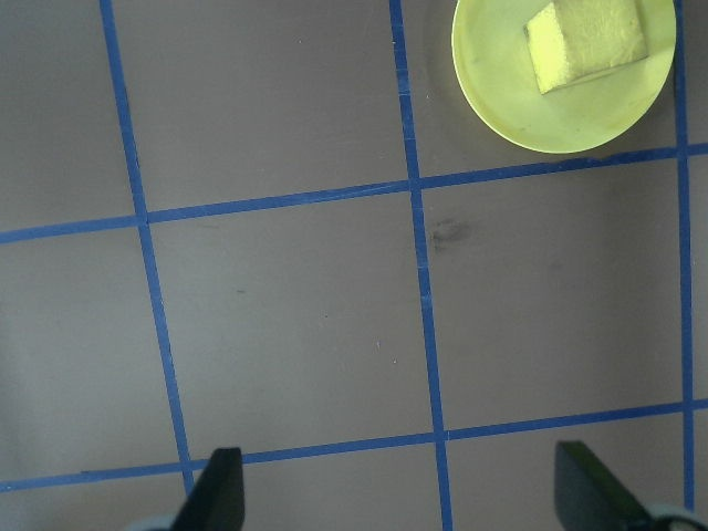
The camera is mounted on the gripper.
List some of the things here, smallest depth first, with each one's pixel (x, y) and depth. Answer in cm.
- yellow sponge block: [570, 41]; 37.3 cm
- yellow plate: [491, 56]; 43.0 cm

